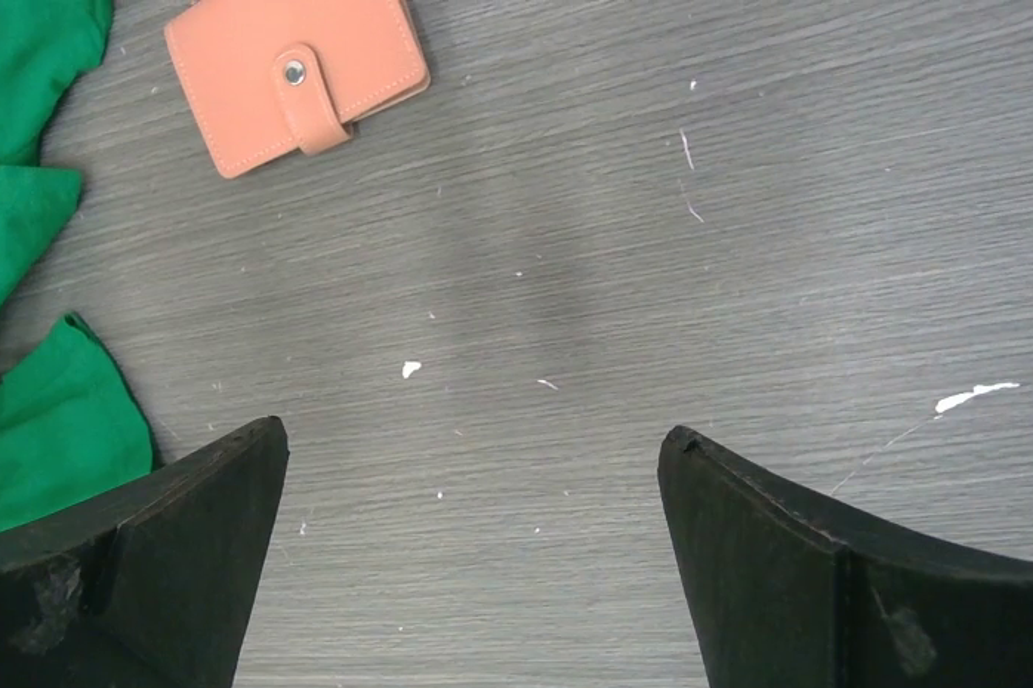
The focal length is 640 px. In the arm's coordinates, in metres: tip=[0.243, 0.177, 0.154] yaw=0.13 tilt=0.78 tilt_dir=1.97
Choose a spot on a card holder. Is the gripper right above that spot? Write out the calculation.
Card holder: at (292, 65)
Going straight down, the gripper lands at: (555, 363)
Error right in the image ≈ -0.108 m
Error up in the image ≈ 0.125 m
Image right, in the arm's axes = (cos(yaw), sin(yaw)) = (cos(0.13), sin(0.13)) = (0.992, 0.130)
Image up, in the arm's axes = (-sin(yaw), cos(yaw)) = (-0.130, 0.992)
Move = error right × image right + error up × image up = -0.108 × (0.992, 0.130) + 0.125 × (-0.130, 0.992) = (-0.123, 0.110) m
New position = tip + move = (0.243, 0.177) + (-0.123, 0.110) = (0.120, 0.287) m
Length of the move = √((-0.123)² + 0.110²) = 0.165 m
Lined up (within 0.02 m)? 0.165 ≥ 0.02, so no
